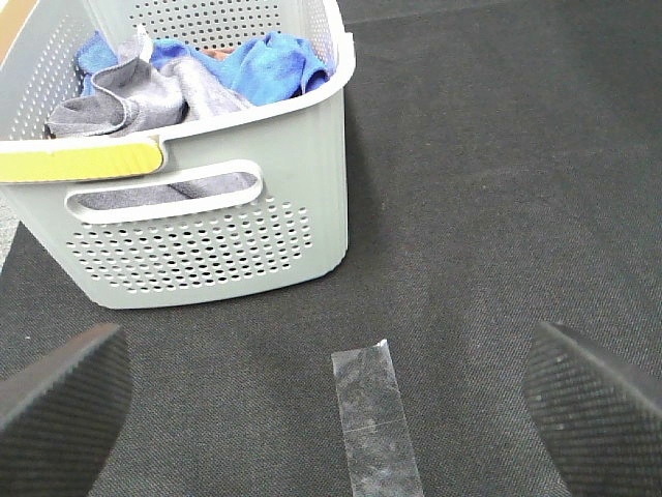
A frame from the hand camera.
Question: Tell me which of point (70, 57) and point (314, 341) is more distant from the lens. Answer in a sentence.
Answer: That would be point (70, 57).

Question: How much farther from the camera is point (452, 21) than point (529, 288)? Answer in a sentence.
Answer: That's about 0.284 meters.

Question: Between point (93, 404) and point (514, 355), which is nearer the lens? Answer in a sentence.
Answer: Point (93, 404) is closer to the camera.

